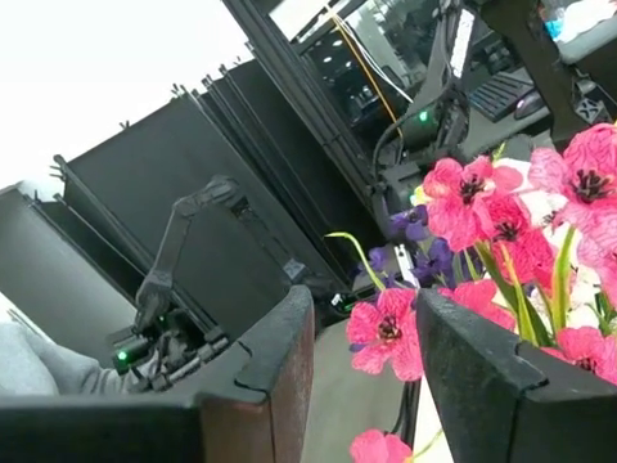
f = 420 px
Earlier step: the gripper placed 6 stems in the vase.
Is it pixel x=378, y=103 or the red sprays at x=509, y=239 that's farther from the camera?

Pixel x=378, y=103

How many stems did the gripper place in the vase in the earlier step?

6 stems

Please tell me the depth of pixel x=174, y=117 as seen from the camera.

~8.8 feet

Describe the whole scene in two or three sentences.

Two dark gripper fingers reach in from the bottom of a tilted view, with a bunch of flowers on the right. Behind them are a black robotic arm, dark partition panels and a desk area with a keyboard and mouse. Part of someone or something covered in grey fabric shows at the lower left.

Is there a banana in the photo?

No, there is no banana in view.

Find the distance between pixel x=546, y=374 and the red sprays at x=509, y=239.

~0.4 feet

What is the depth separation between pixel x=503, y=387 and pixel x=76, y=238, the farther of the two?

~8.7 feet

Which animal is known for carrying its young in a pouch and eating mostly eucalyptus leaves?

The koala carries its young in a pouch and eats mostly eucalyptus leaves.

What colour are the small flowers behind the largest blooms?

Purple

